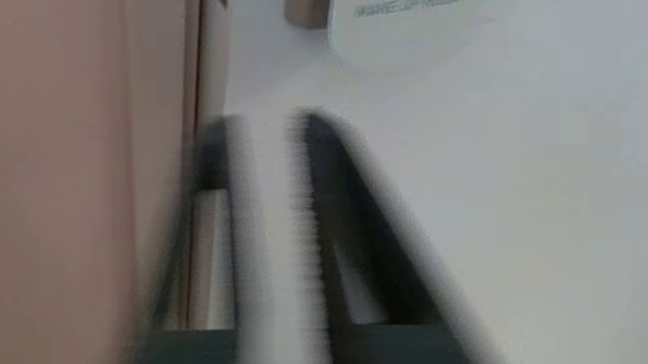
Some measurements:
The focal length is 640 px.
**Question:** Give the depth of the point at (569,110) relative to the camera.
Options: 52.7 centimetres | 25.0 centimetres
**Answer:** 52.7 centimetres

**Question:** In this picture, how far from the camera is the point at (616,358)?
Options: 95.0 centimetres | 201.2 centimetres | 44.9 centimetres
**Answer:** 95.0 centimetres

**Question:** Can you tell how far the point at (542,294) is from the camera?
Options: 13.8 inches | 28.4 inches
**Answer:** 28.4 inches

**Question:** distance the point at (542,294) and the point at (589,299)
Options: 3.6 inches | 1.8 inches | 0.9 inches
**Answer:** 3.6 inches

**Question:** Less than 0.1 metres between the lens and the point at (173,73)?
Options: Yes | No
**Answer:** No

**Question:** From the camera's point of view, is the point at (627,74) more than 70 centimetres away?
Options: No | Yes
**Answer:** No

